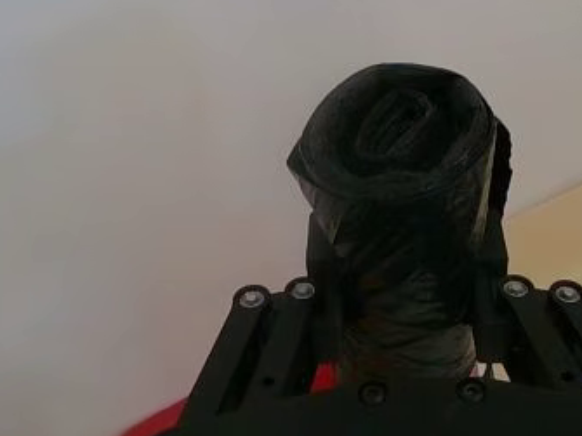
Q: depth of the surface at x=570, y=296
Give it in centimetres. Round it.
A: 15 cm
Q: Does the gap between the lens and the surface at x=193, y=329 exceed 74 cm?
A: no
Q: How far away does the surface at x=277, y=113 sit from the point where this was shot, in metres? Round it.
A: 0.36 m
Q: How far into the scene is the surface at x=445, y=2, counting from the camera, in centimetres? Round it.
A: 38 cm
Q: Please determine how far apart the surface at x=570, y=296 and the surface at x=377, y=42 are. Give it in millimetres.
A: 252 mm
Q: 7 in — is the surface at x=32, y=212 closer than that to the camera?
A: no
